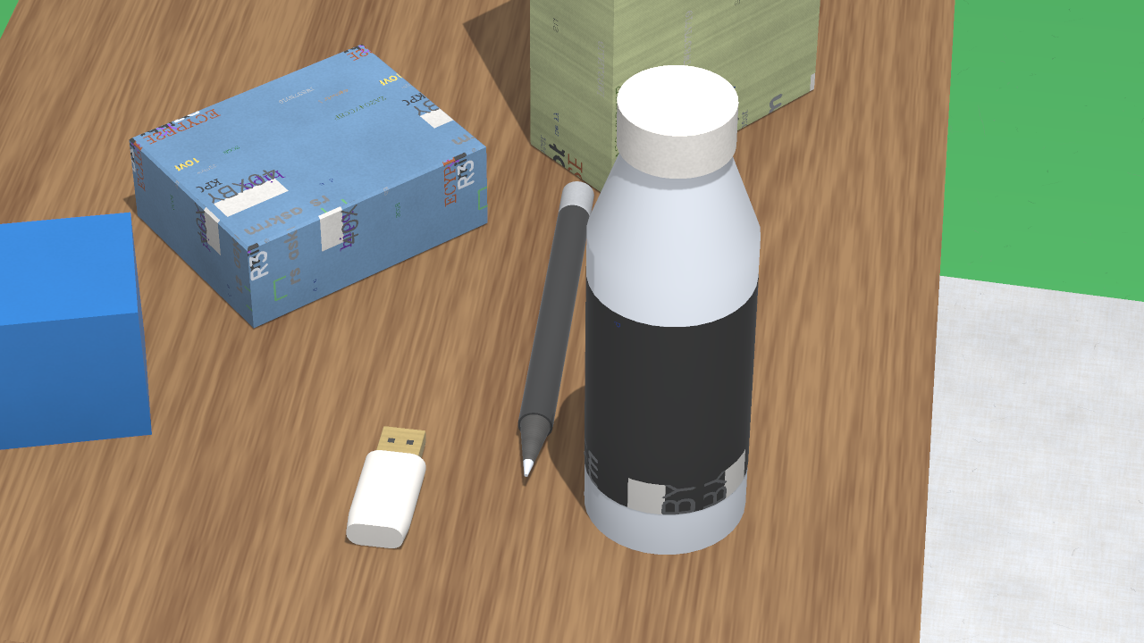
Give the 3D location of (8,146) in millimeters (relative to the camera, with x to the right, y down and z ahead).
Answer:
(-178, -55, 955)

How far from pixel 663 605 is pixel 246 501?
0.396 ft

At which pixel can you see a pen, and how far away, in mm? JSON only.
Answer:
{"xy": [554, 321], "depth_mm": 875}

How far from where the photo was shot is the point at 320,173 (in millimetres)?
895

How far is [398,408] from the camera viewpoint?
0.861 m

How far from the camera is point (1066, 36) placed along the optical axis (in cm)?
340.6

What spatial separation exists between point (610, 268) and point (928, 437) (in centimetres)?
13.7

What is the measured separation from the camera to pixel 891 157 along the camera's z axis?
0.953 meters

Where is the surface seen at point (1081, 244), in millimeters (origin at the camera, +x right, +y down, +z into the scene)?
(526, -80, 3118)

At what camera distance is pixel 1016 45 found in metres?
3.391

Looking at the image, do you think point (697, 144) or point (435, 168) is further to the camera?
point (435, 168)

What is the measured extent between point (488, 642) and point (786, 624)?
0.079m

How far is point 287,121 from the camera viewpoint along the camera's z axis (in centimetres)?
91.5

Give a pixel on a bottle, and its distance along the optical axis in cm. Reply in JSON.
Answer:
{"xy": [670, 319], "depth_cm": 76.2}

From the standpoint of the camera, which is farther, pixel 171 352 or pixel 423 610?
pixel 171 352

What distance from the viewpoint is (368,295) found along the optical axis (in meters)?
0.900

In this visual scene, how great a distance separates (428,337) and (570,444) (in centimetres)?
6.2

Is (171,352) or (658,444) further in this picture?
(171,352)

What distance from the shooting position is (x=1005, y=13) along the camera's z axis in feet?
11.286
